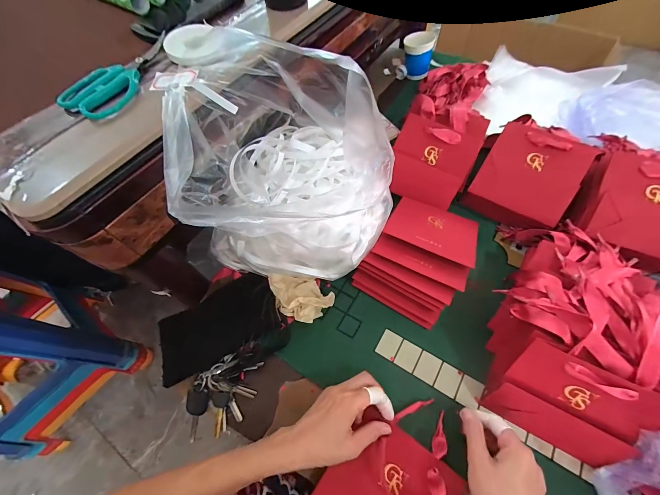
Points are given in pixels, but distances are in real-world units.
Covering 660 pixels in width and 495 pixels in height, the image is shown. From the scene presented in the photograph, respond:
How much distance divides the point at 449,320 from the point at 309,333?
0.219 metres

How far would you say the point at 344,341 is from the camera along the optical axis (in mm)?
449

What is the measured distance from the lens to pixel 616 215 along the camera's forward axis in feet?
1.382

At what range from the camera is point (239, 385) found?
0.424 meters

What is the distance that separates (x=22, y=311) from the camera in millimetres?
846

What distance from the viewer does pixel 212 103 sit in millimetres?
349

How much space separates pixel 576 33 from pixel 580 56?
2.82 inches

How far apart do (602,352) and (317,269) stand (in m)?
0.332

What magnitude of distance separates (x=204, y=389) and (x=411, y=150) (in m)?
0.520

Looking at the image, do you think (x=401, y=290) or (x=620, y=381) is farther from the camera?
(x=401, y=290)

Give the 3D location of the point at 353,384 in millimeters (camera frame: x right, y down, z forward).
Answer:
(30, 173, 363)

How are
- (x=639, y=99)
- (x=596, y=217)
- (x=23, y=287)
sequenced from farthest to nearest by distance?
(x=23, y=287)
(x=639, y=99)
(x=596, y=217)

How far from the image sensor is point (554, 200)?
45.6 cm

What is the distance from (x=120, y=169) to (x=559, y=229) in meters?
0.616

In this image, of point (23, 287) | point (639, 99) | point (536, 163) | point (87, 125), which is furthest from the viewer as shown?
point (23, 287)

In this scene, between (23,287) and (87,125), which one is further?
(23,287)

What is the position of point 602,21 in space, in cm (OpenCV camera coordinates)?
(143.0, -118.3, 150.9)

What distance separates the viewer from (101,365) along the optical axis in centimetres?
78.3

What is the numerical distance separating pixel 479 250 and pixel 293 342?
1.163 feet

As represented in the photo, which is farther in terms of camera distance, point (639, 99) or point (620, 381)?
point (639, 99)

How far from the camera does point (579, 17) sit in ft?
5.065

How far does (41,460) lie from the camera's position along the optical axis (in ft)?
2.663

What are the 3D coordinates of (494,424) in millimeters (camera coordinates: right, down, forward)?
(193, 208, 338)
